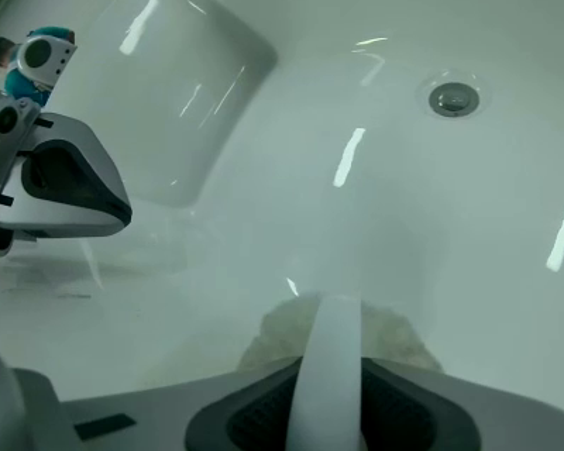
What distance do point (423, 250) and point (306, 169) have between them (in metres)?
0.19

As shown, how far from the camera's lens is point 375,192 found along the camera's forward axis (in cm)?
22.0

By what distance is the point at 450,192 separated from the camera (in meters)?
0.17

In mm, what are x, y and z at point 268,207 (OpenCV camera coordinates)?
(-20, -26, 322)

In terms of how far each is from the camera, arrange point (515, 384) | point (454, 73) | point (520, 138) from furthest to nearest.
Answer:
point (454, 73), point (520, 138), point (515, 384)

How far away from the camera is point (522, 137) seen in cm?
13.0

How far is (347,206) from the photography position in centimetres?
23.7

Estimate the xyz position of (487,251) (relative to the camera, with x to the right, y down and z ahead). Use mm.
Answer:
(174, 17, 128)

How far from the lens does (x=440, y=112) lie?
0.20 metres

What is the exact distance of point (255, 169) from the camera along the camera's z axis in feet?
1.25

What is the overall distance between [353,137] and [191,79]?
0.48 meters

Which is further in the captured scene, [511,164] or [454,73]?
[454,73]

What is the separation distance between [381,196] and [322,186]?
0.08 metres

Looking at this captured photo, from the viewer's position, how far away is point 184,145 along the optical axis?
0.53m

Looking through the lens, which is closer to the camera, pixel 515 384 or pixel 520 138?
pixel 515 384

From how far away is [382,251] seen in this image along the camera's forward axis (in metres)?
0.19

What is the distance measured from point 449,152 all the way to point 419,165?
0.119 ft
